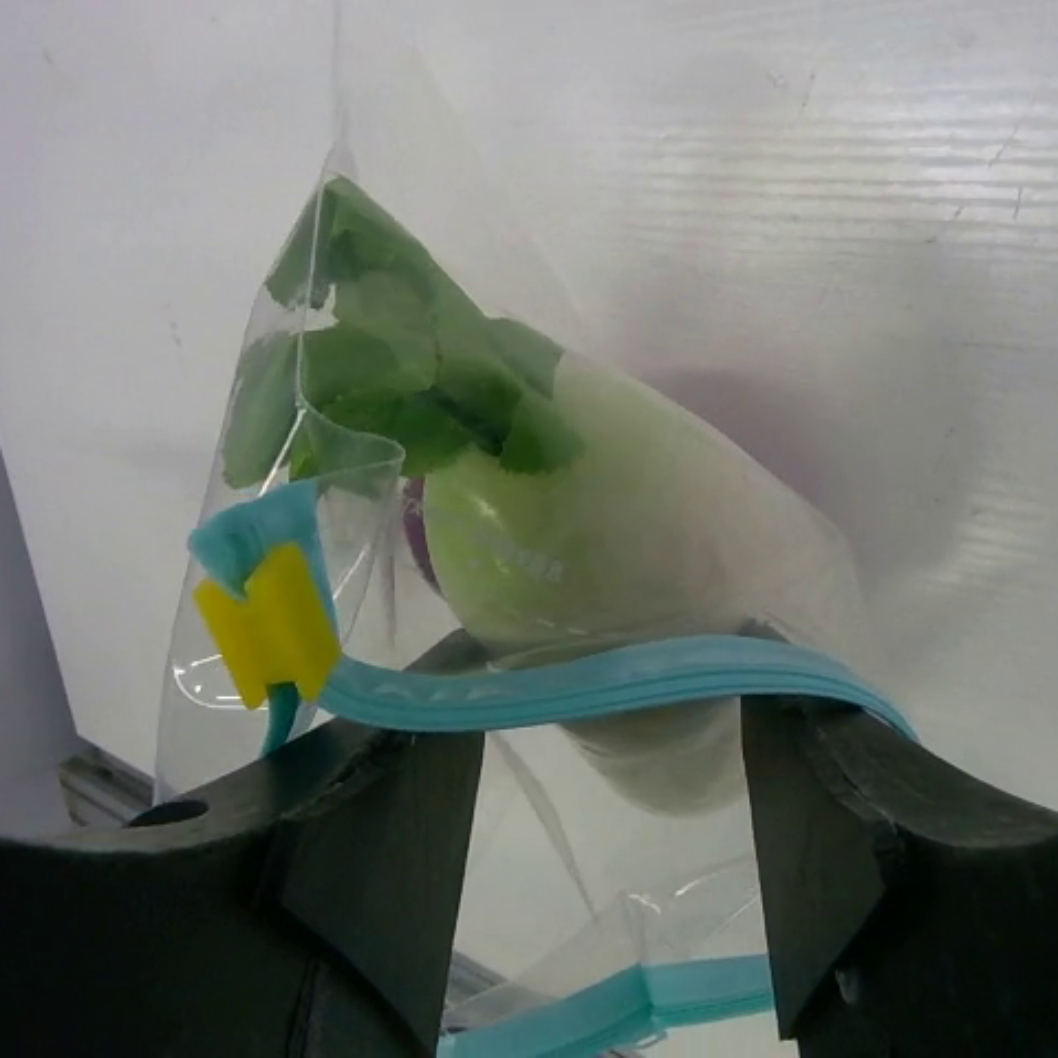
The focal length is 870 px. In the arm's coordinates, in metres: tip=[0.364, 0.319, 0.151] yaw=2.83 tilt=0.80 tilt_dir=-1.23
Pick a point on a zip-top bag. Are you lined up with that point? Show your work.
Zip-top bag: at (514, 530)
Going straight down, the gripper lands at: (851, 506)
Error right in the picture ≈ -0.002 m
Error up in the picture ≈ 0.026 m (measured in the arm's xy plane; from this camera angle, the point appears below the landing spot)
Picture right, in the arm's axes = (cos(yaw), sin(yaw)) = (cos(2.83), sin(2.83)) = (-0.952, 0.307)
Picture up, in the arm's axes = (-sin(yaw), cos(yaw)) = (-0.307, -0.952)
Move = error right × picture right + error up × picture up = -0.002 × (-0.952, 0.307) + 0.026 × (-0.307, -0.952) = (-0.006, -0.025) m
Goal = tip + move = (0.364, 0.319) + (-0.006, -0.025) = (0.358, 0.294) m
Distance to move = √((-0.006)² + (-0.025)²) = 0.026 m
Lined up (within 0.02 m)? 0.026 ≥ 0.02, so no
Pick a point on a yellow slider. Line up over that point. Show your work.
Yellow slider: at (267, 624)
Going straight down, the gripper lands at: (851, 506)
Error right in the picture ≈ 0.003 m
Error up in the picture ≈ 0.026 m (measured in the arm's xy plane; from this camera angle, the point appears below the landing spot)
Picture right, in the arm's axes = (cos(yaw), sin(yaw)) = (cos(2.83), sin(2.83)) = (-0.952, 0.307)
Picture up, in the arm's axes = (-sin(yaw), cos(yaw)) = (-0.307, -0.952)
Move = error right × picture right + error up × picture up = 0.003 × (-0.952, 0.307) + 0.026 × (-0.307, -0.952) = (-0.011, -0.024) m
Goal = tip + move = (0.364, 0.319) + (-0.011, -0.024) = (0.353, 0.295) m
Distance to move = √((-0.011)² + (-0.024)²) = 0.026 m
Lined up before moving (within 0.02 m)? 0.026 ≥ 0.02, so no
